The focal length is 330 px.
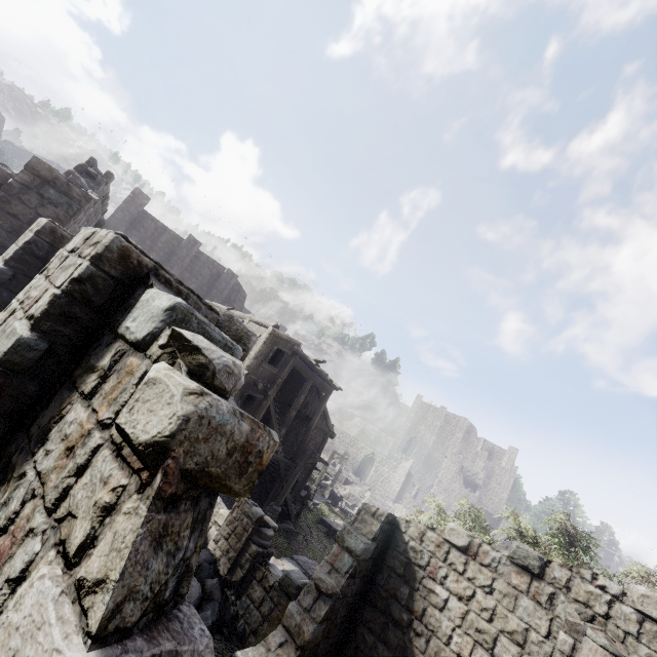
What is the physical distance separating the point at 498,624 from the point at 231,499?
14.5m

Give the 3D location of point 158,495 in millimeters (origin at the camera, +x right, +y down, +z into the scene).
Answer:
(-799, 784, 1544)

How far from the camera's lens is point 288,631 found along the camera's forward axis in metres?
7.40

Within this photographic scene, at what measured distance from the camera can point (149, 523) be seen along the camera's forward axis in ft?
4.92

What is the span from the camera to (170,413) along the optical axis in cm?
171

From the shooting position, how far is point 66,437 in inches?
85.6

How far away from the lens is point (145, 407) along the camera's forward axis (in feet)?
6.09

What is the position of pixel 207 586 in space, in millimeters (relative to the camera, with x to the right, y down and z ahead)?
(-3617, 7743, 9852)

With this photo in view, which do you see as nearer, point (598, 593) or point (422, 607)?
point (598, 593)

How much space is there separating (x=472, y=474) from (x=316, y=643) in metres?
51.2

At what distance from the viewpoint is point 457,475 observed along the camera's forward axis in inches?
2014

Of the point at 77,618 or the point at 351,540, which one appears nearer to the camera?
the point at 77,618

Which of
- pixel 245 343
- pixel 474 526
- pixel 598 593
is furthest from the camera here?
pixel 474 526

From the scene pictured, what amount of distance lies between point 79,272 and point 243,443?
2.08 m

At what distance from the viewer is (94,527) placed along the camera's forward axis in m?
1.59

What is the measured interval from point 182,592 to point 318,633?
7.91 m

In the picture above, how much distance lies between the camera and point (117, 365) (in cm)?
237

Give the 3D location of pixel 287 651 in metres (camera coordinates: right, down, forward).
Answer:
(-0.88, 6.98, 7.11)

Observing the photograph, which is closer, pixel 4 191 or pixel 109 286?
pixel 109 286

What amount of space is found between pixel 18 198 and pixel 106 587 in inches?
385

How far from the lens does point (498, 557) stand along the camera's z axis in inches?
313

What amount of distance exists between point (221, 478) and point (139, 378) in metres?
0.85

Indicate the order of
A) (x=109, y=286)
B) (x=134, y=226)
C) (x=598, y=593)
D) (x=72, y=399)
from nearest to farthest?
(x=72, y=399), (x=109, y=286), (x=598, y=593), (x=134, y=226)
